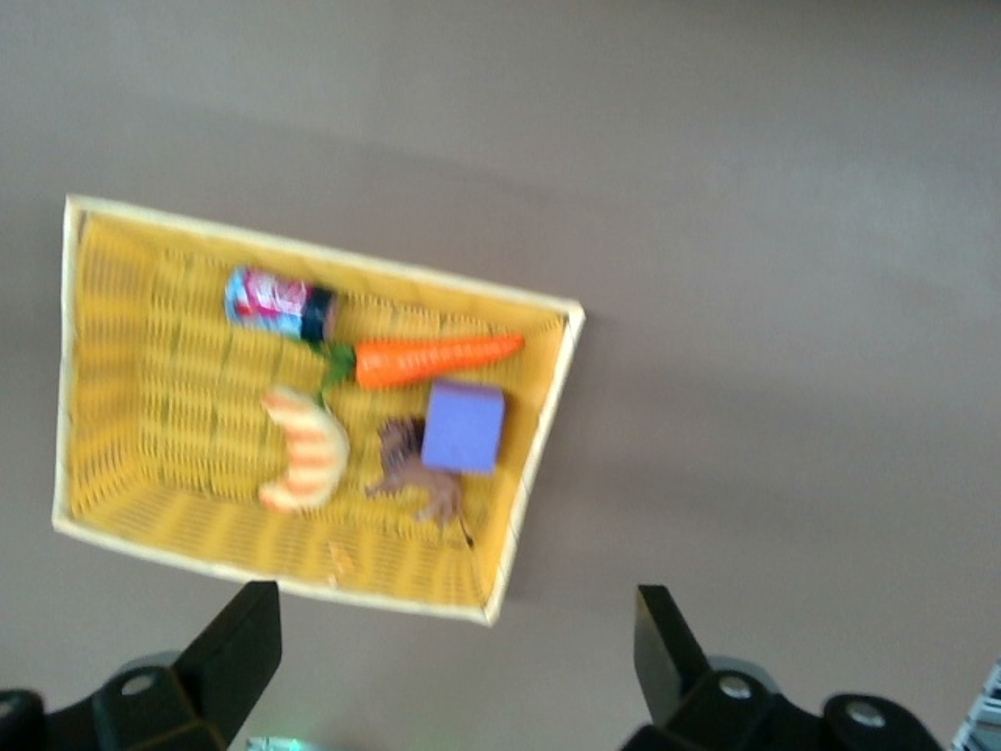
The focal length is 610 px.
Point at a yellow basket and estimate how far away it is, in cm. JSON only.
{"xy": [168, 438], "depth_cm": 55.0}
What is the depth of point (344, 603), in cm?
59.2
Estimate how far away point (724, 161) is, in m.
0.502
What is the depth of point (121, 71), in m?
0.477
